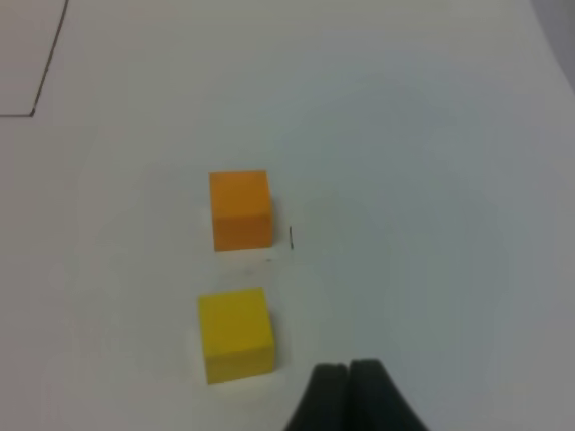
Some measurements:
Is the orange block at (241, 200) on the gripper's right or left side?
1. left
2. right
1.
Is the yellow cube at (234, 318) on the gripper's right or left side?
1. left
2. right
1.
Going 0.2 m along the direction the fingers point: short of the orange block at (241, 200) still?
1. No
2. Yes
2.
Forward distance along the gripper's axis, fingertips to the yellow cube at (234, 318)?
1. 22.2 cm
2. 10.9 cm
1.
